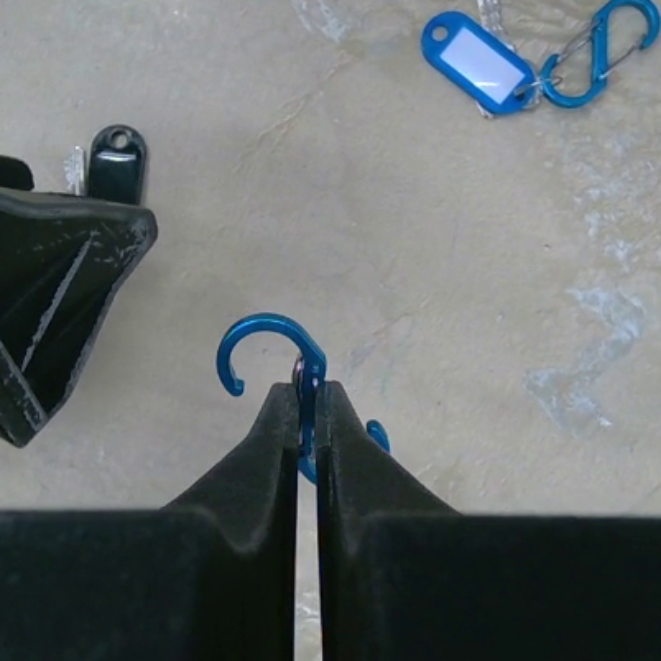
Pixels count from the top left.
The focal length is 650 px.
[request] What depth does the camera see the blue tag at? Answer in metres. No need to be exact. Reply in plain English.
[reply] Maybe 0.25 meters.
[request] So how long's the blue tag? Answer in metres. No need to be exact. Reply in plain English.
[reply] Around 0.05 meters, longest side.
[request] Planning a pinch grasp: is the blue tag narrower than the 0.04 meters finger gap? Write 1 for yes and 0 for no.
[reply] 1
[request] Find the depth of the blue clip at <596, 32>. Answer in metres. No need to be exact. Reply in plain English.
[reply] The blue clip at <596, 32> sits about 0.24 meters away.
